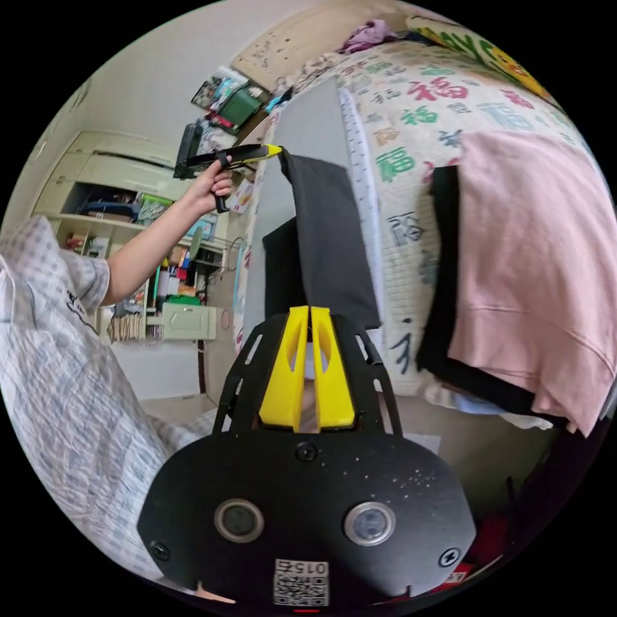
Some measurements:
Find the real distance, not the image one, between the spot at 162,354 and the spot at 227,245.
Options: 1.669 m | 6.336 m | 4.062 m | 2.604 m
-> 1.669 m
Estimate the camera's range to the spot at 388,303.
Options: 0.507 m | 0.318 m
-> 0.318 m
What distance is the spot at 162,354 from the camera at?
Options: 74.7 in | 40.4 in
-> 74.7 in
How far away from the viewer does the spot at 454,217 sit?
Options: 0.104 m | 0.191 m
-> 0.191 m
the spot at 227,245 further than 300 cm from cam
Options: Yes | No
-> No
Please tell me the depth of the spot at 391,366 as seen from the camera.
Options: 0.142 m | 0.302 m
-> 0.302 m
